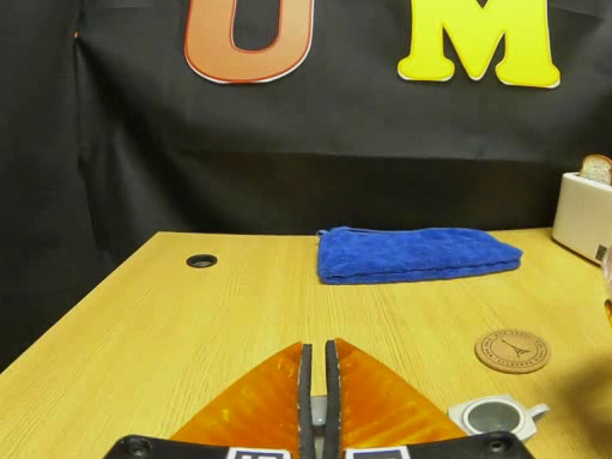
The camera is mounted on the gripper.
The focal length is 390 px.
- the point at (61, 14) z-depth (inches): 23.3
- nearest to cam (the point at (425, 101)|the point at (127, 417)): point at (127, 417)
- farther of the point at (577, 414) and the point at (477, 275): point at (477, 275)
